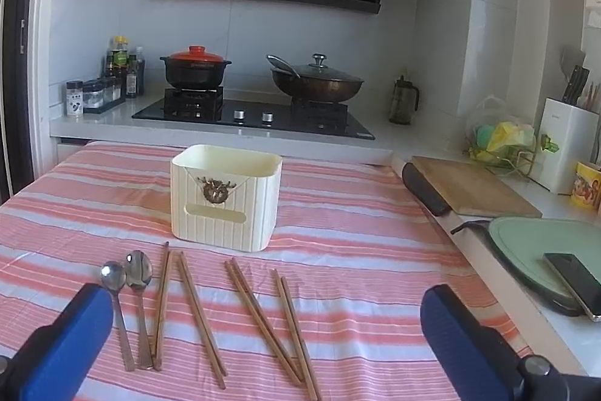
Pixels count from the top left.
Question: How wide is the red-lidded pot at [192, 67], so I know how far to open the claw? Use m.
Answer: Roughly 0.205 m.

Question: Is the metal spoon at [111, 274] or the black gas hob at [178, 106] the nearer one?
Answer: The metal spoon.

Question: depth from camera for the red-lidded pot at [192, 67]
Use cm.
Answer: Roughly 118.7 cm.

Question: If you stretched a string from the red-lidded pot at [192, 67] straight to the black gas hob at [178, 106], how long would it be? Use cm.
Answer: Roughly 14.0 cm.

